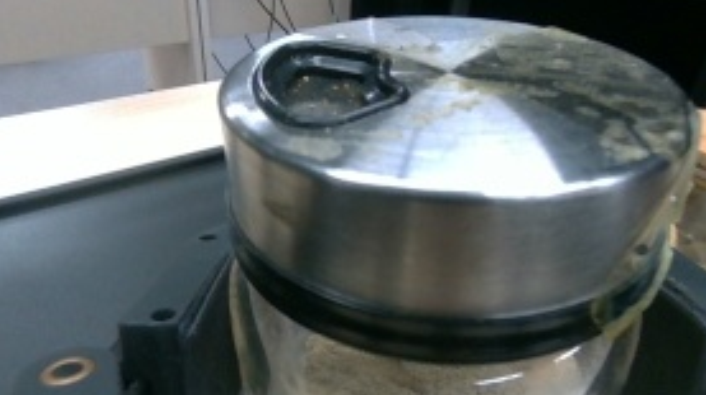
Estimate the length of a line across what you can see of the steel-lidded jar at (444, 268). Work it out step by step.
Actual span ≈ 5.0 cm
Edge pixels: (240, 268), (661, 268)
Apparent span = 661 - 240 = 421 px
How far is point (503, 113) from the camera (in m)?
0.062
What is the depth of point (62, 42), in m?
1.520
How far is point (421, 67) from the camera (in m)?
0.072
